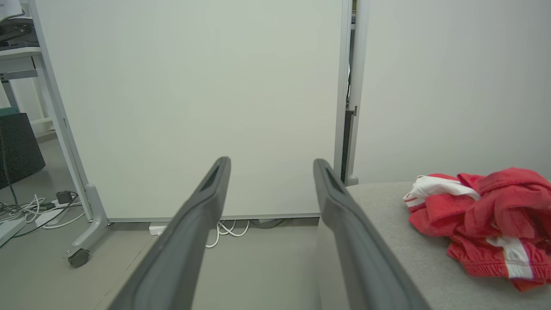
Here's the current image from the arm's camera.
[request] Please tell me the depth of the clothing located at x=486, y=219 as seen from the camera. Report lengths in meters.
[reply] Its depth is about 0.230 meters.
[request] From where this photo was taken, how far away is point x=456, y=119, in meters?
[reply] Somewhere near 0.702 meters.
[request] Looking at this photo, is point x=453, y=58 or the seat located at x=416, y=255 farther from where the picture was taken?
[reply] Point x=453, y=58 is further.
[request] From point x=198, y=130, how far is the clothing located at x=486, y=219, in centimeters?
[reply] roughly 74.6 centimeters
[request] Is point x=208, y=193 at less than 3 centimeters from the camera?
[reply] No
